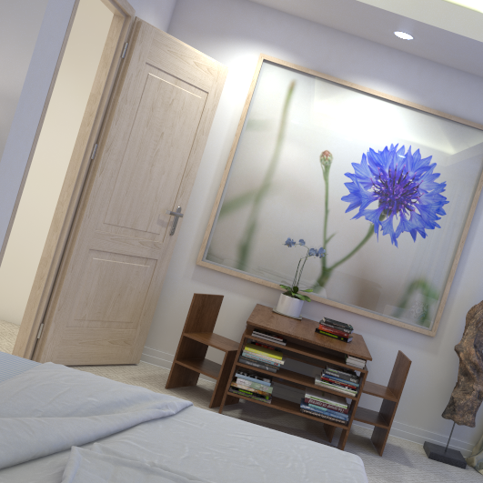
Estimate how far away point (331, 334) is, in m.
4.954
